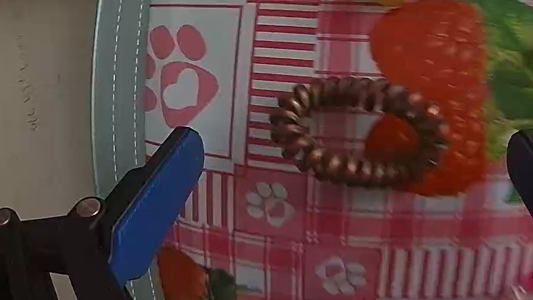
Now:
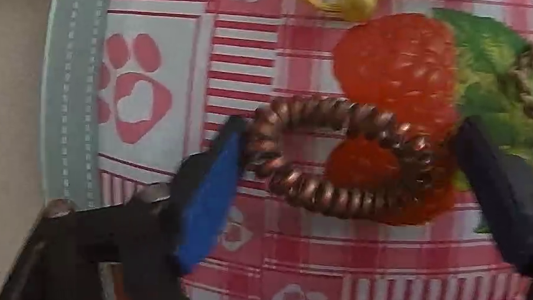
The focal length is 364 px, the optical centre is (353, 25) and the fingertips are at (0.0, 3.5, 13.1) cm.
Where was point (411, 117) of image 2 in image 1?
[444, 94]
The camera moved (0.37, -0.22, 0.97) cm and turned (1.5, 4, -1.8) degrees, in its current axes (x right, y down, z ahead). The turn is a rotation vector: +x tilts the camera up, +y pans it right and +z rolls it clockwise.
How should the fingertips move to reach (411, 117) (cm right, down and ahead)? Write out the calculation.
Match in image 1: (444, 94)
Lens distortion: small
Without the rotation = (444, 94) rotated by (-1.5, -4, 1.8) degrees = (416, 105)
Shift in y = 105 - 117 = -12 px
Pixels from centre = 105 - 25 = 80 px
Depth = (focal length * move down - pixels from centre * move ahead) / shift = (364 * (-0.22) - 80 * 0.97) / (-12) = (-80.08 - 77.6) / (-12) = -157.68 / (-12) = 13.1 cm
Right of the camera: about 2.2 cm
Down from the camera: about 3.5 cm
From the fingertips = (right, down, depth) - fingertips = (2.2, 3.5, 13.1) - (0.0, 3.5, 13.1) = (2.2, 0.0, 0.0) cm
Between the fingers? maybe
